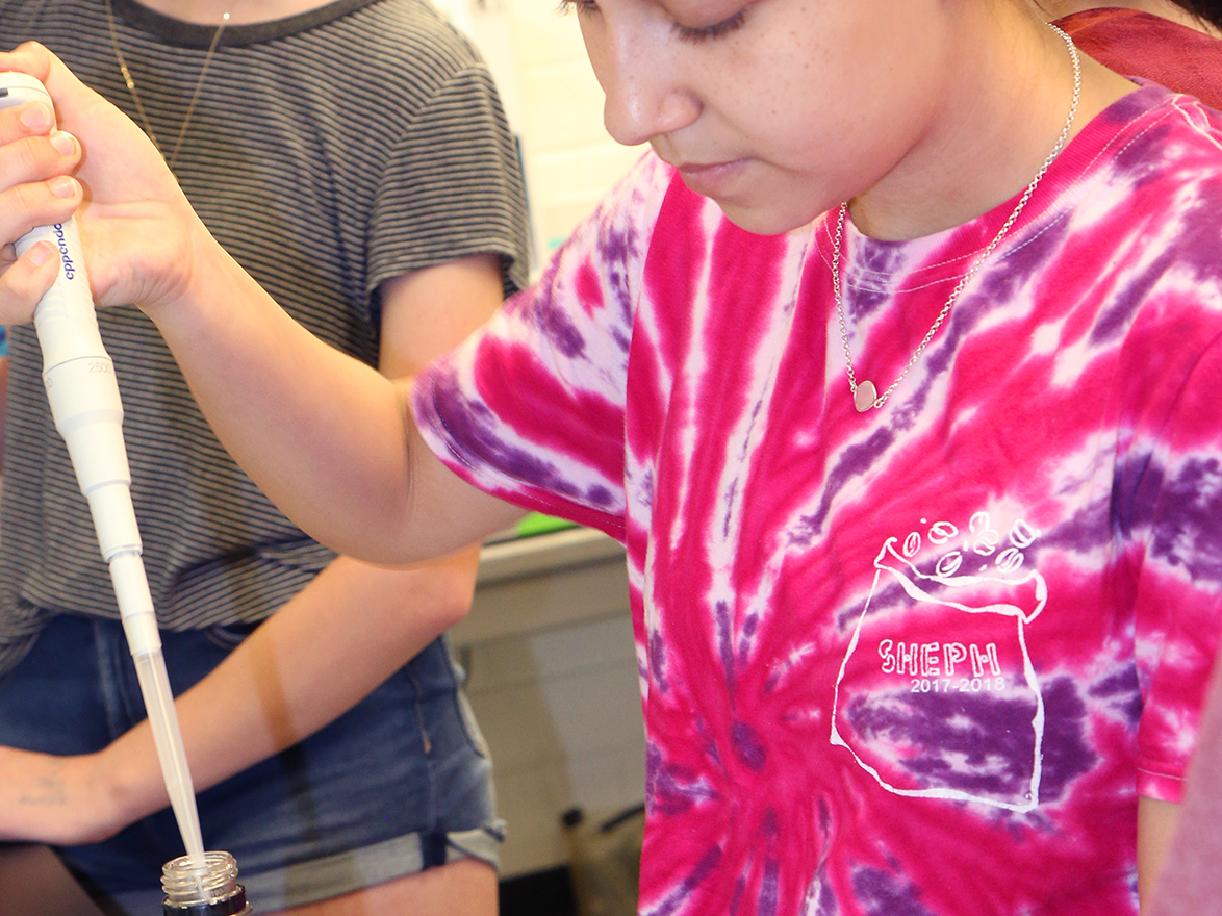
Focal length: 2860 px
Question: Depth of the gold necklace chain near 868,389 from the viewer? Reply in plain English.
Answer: Its depth is about 110.6 centimetres.

